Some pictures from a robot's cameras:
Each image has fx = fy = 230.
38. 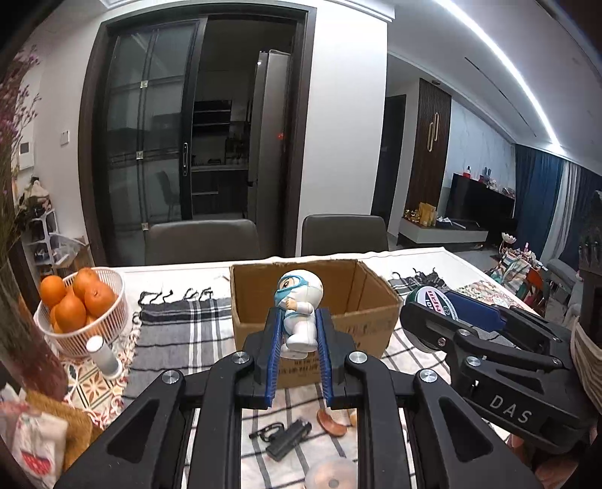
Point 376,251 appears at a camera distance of 88 cm.
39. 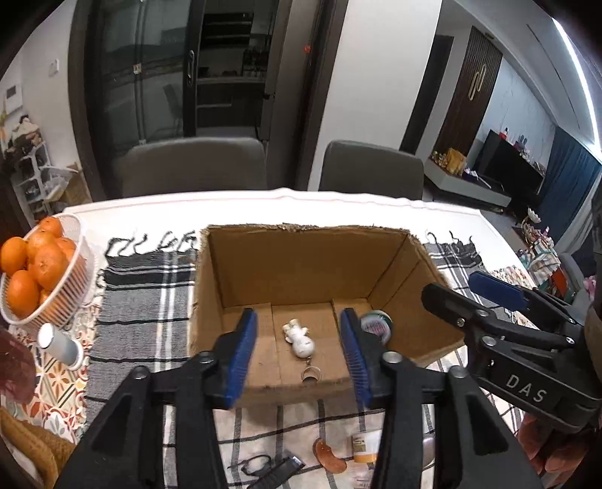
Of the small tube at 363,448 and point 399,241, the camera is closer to the small tube at 363,448.
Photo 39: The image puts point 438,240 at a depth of 52 cm.
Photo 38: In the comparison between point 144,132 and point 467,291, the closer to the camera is point 467,291.
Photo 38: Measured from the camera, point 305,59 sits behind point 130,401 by 84 cm.
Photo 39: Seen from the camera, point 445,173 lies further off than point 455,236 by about 150 cm.
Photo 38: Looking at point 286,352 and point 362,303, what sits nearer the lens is point 286,352.
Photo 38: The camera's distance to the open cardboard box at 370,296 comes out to 39 cm.
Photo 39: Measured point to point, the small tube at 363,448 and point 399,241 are 25 cm apart.
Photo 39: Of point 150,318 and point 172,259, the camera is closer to point 150,318.
